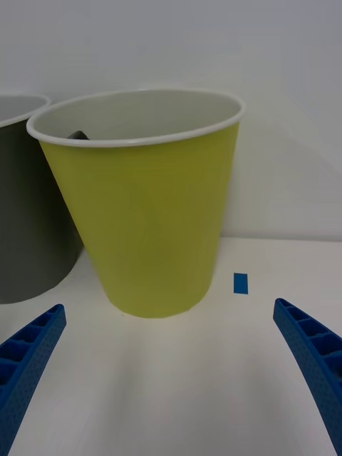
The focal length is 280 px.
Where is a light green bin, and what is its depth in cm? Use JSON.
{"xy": [153, 214], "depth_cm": 24.1}
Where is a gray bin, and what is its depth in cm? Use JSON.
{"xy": [32, 214], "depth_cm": 32.5}
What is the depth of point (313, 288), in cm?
37.1
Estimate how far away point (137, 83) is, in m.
0.351
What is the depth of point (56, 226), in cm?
37.2
